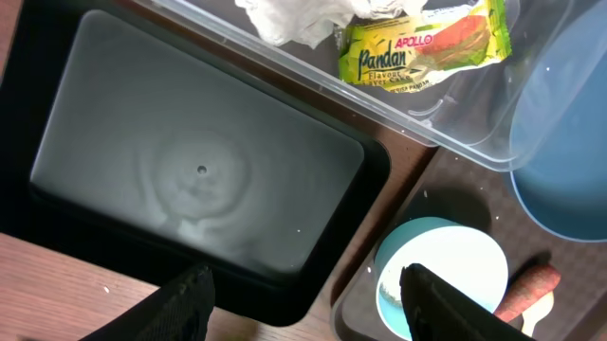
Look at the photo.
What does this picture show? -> It shows a gripper's dark fingers above an empty black tray, a clear container with a snack wrapper in it, and a few blue items.
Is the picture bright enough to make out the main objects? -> Yes, the main objects are lit well enough to see clearly.
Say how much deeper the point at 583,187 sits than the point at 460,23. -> 6.4 cm.
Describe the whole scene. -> An empty black tray lies on a brown surface, next to a clear plastic container holding a yellow-green Apollo Pandan wrapper and some crumpled white material. A light blue cup or bowl with a white inside, a reddish object and a pale yellow object sit on a dark surface at the lower right, and part of a larger blue item shows at the right edge. Two dark gripper fingers reach in from the bottom.
